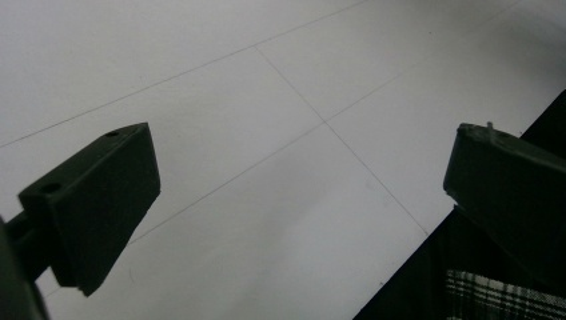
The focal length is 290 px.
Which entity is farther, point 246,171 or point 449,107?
point 449,107

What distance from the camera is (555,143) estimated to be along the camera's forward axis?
10.38 inches

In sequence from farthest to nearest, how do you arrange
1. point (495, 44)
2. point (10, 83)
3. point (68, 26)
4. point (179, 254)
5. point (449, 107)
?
1. point (495, 44)
2. point (449, 107)
3. point (68, 26)
4. point (10, 83)
5. point (179, 254)

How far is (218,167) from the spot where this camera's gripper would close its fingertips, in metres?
0.096

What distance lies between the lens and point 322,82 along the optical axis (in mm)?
243

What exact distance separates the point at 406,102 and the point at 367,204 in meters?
0.108

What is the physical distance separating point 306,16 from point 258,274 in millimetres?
236

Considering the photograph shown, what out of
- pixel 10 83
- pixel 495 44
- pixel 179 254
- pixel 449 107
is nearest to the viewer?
pixel 179 254

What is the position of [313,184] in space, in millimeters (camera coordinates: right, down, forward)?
(20, 17, 198)

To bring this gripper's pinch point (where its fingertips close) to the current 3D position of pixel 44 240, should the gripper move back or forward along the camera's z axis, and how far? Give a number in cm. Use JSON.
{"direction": "back", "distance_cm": 5.1}

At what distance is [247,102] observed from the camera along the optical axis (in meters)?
0.219

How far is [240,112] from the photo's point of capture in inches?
8.40

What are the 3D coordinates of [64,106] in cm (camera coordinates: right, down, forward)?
(-14.4, -3.6, 18.9)

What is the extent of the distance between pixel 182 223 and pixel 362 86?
18.2 cm

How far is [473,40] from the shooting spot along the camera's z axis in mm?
313

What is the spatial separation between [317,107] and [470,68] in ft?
0.591

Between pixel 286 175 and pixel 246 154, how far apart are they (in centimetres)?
3.1

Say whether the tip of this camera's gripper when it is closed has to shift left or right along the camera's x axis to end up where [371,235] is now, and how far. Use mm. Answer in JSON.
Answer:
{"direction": "right", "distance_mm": 53}

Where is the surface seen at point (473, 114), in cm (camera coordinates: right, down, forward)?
(17.2, -4.2, 26.1)

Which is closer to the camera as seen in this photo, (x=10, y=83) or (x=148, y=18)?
(x=10, y=83)

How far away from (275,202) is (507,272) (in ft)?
0.530

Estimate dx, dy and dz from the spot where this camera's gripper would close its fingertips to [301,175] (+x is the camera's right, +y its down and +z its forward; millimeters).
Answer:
(7, 15, 92)

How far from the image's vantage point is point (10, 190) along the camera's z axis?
16.0 centimetres

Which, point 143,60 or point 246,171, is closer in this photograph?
point 246,171

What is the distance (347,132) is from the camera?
22.4cm

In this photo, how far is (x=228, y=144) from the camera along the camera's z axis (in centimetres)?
19.9

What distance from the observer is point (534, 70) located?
1.015 feet
